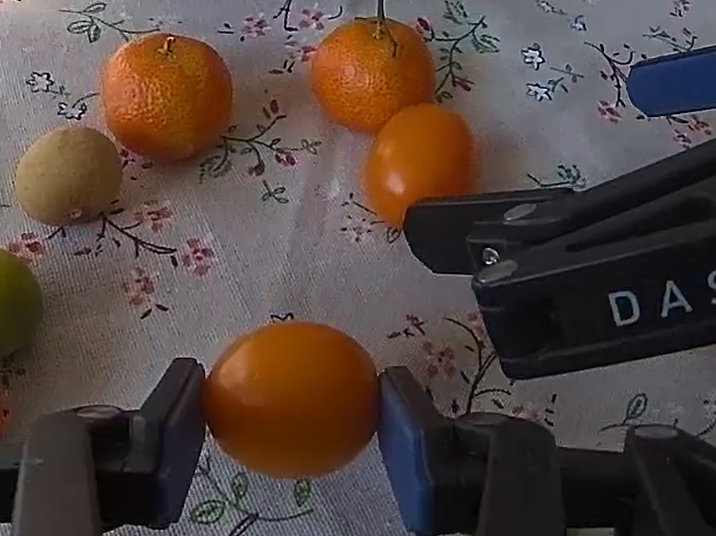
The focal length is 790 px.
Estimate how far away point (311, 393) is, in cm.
13.8
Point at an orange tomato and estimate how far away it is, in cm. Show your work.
Location: (290, 399)
Endpoints: (286, 477), (295, 319)
Size in the image = √((295 − 286)² + (477 − 319)²) = 158 px
True size ≈ 3.0 cm
Distance from the camera = focal length × true size ÷ size in the image = 790 × 3.0 ÷ 158 = 15.0 cm
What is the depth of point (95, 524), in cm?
7.6
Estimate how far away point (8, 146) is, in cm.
21.5
